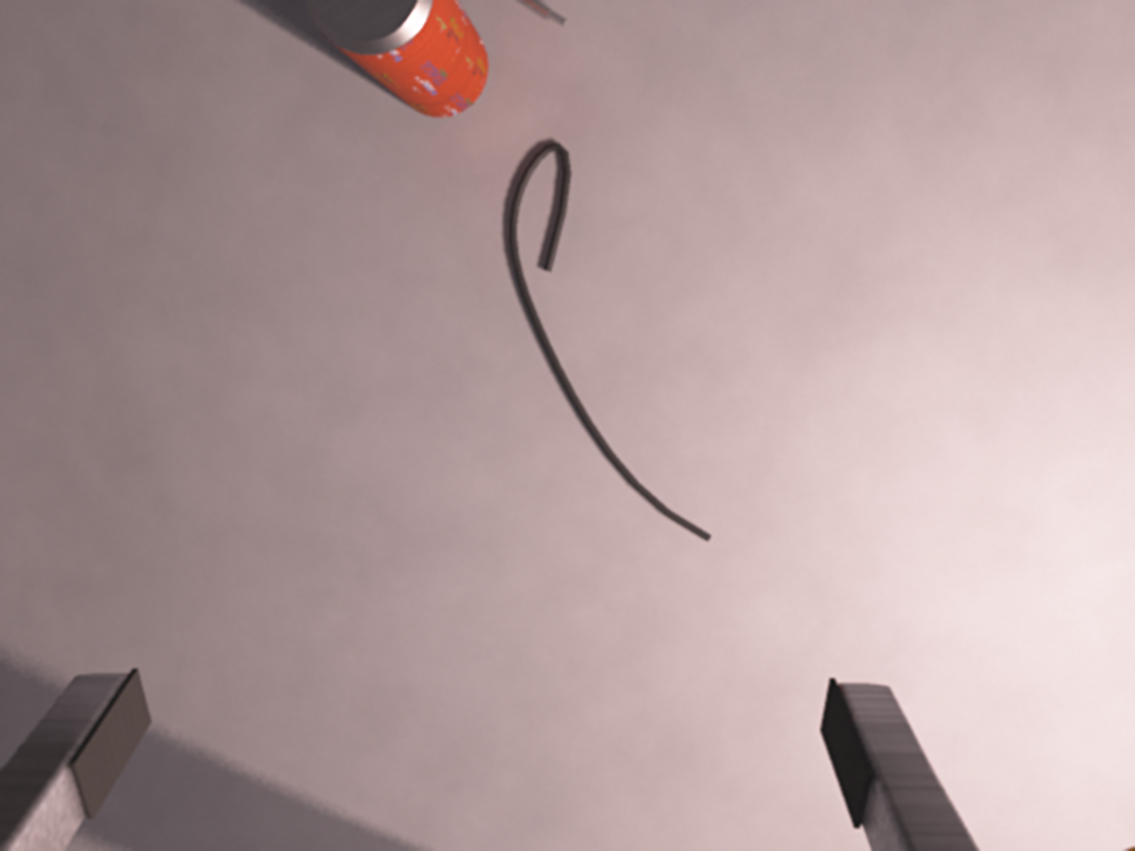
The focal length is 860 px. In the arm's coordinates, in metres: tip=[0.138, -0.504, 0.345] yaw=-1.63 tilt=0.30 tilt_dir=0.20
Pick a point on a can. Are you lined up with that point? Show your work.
Can: pixel (410, 49)
Spot straight below the gripper: (600, 384)
Error right in the image ≈ -0.076 m
Error up in the image ≈ 0.148 m
Image right, in the arm's axes = (cos(yaw), sin(yaw)) = (cos(-1.63), sin(-1.63)) = (-0.059, -0.998)
Image up, in the arm's axes = (-sin(yaw), cos(yaw)) = (0.998, -0.059)
Move = error right · image right + error up · image up = -0.076 · (-0.059, -0.998) + 0.148 · (0.998, -0.059) = (0.152, 0.067) m
New position = tip + move = (0.138, -0.504) + (0.152, 0.067) = (0.290, -0.437) m
Length of the move = √(0.152² + 0.067²) = 0.166 m
Lined up (within 0.02 m)? 0.166 ≥ 0.02, so no
